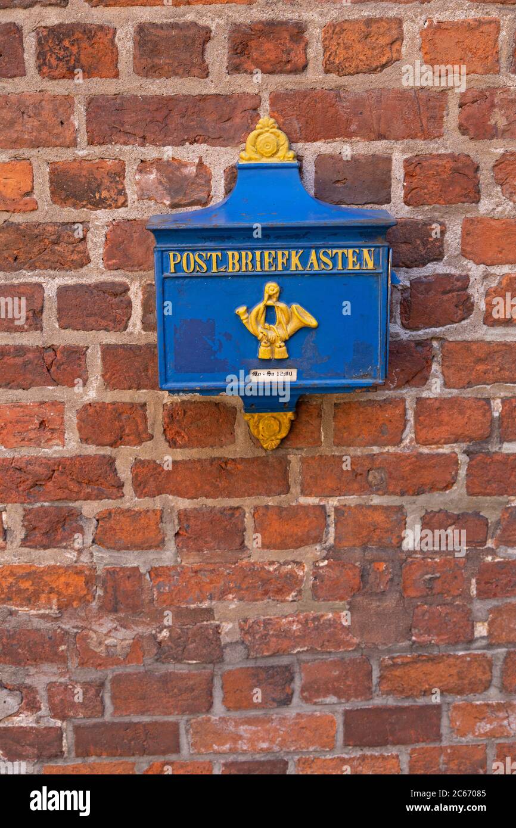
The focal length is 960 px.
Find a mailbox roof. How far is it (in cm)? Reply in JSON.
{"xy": [271, 204], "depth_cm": 141.0}
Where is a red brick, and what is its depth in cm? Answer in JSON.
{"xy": [171, 118], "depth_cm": 148.5}
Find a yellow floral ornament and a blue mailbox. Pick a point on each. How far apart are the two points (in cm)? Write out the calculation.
Yellow floral ornament: pixel (267, 144), depth ≈ 147.3 cm
Blue mailbox: pixel (272, 291), depth ≈ 136.9 cm
Gap across the image ≈ 23.9 cm
Depth gap = 147.3 - 136.9 = 10.4 cm
Distance = sqrt(gap across the image^2 + depth gap^2) = sqrt(23.9^2 + 10.4^2) = 26.1 cm
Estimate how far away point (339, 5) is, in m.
1.465
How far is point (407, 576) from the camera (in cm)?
160.3
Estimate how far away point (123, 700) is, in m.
1.614
